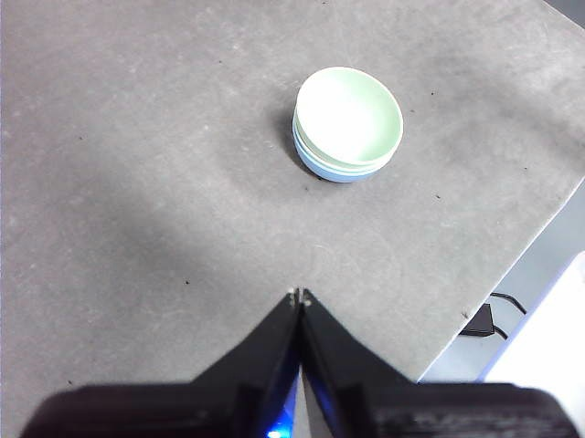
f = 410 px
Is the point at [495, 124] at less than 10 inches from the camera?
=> No
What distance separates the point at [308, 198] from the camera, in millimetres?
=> 548 millimetres
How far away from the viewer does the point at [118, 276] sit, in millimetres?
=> 470 millimetres
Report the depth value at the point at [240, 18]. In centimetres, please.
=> 68.3 centimetres
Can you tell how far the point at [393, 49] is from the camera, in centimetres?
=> 70.3 centimetres
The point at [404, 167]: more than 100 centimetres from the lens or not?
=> No
